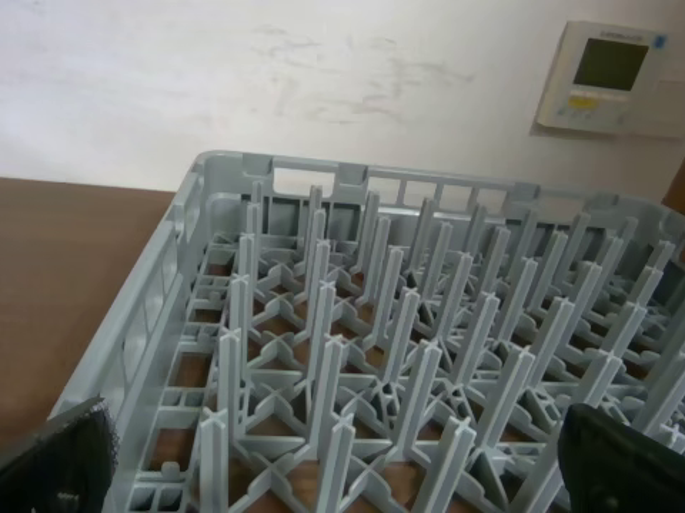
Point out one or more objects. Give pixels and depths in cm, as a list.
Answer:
- dishwasher rack [425, 356]: 26.0 cm

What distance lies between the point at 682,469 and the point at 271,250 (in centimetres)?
41.8

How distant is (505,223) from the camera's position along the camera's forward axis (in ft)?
1.656

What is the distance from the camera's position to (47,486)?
0.241ft

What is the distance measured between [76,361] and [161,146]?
1.097 feet

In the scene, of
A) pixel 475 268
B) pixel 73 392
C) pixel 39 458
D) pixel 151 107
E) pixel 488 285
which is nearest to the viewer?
pixel 39 458

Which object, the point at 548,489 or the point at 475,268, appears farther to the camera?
the point at 475,268

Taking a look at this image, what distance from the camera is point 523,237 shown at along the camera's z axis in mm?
496

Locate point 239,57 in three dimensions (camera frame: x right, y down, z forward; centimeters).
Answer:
(-12.3, -23.7, 54.7)

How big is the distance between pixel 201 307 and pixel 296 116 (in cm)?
31.8

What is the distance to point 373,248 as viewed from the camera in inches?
18.20

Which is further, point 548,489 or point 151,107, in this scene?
point 151,107

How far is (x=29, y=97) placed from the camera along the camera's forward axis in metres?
0.533

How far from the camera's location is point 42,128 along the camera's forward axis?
1.809 ft

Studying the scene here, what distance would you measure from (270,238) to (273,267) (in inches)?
2.22

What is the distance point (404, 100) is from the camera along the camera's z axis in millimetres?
602

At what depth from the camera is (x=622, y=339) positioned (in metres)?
0.350

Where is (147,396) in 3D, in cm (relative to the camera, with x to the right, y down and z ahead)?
(-10.9, 7.9, 25.6)
